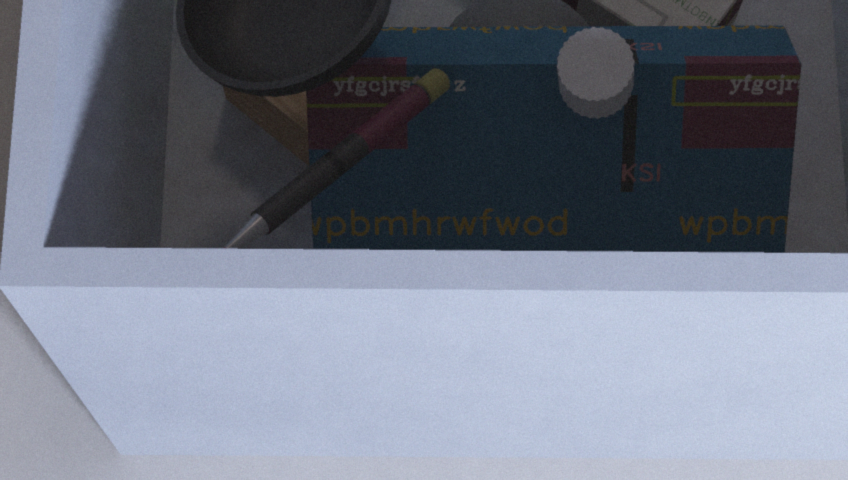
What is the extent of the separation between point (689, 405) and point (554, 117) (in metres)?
0.113

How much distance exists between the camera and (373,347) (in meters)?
0.554

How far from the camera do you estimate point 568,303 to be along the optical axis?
20.04 inches

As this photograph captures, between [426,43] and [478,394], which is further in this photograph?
[426,43]

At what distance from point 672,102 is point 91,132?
8.16 inches

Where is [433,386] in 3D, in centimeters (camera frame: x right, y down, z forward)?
(0.3, 4.8, 60.0)

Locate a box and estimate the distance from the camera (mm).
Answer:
(557, 161), 657 mm

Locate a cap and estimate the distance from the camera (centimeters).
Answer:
[595,72], 61.6 centimeters

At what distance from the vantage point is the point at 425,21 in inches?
30.00

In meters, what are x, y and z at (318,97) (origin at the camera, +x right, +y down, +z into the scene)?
(-0.038, -0.051, 0.648)

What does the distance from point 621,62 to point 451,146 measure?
0.075m

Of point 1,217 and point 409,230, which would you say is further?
point 1,217

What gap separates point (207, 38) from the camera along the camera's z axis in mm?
644

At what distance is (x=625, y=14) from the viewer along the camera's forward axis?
723mm

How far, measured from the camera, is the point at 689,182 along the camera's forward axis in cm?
66.0

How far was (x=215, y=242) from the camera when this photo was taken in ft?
2.395

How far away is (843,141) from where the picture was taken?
0.743m

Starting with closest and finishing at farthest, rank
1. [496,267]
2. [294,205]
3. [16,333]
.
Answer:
[496,267]
[294,205]
[16,333]
